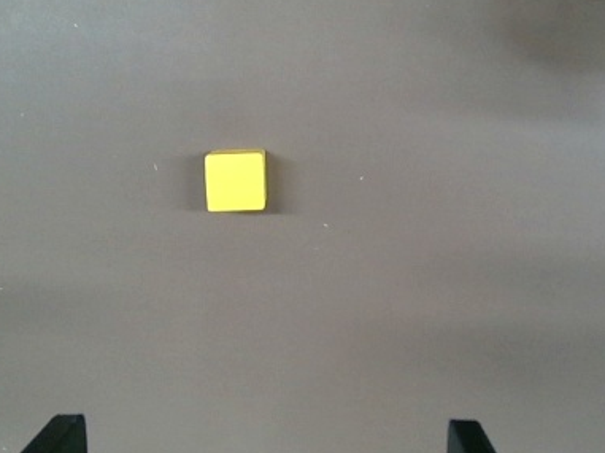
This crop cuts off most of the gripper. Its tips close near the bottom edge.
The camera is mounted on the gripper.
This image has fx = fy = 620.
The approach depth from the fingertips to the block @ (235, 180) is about 37 centimetres.
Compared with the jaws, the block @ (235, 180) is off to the left.
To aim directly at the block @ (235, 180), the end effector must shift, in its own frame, up.
